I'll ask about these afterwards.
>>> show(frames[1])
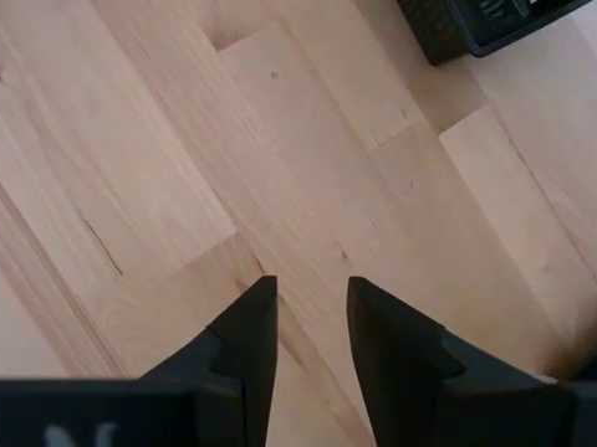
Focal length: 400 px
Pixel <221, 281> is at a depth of 9 in.
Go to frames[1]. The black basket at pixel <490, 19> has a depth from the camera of 11 in.
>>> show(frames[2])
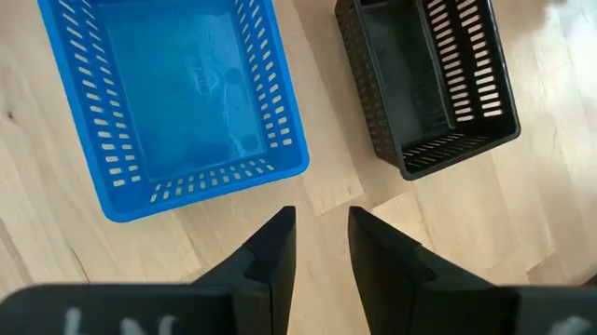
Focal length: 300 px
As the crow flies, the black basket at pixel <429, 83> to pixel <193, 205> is 9 in.
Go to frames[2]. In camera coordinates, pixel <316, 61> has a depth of 10 in.
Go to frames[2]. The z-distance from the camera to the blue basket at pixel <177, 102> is 8 in.
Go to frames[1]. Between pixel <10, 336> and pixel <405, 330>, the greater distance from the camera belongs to pixel <10, 336>.
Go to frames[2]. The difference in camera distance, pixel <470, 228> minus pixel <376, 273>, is 8 in.
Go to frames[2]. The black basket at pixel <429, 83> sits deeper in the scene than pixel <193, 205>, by 2 in.
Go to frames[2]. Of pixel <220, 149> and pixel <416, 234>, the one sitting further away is pixel <416, 234>.
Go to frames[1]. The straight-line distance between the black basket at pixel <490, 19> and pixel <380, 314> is 11 in.
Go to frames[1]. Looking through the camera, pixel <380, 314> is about 3 in away.
